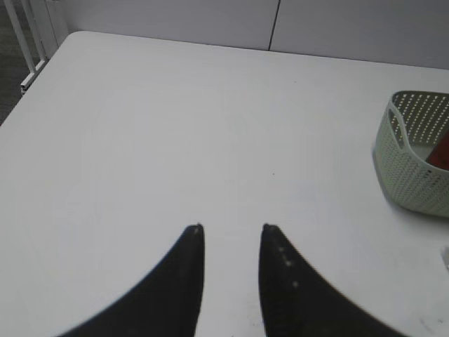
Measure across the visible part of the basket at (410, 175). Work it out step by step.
Actual size ≈ 15.1 cm
Edge pixels: (410, 90), (410, 210)
Size in pixels = 210 − 90 = 120 px
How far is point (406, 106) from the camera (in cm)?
44.9
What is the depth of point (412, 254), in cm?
37.1
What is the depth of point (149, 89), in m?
0.549
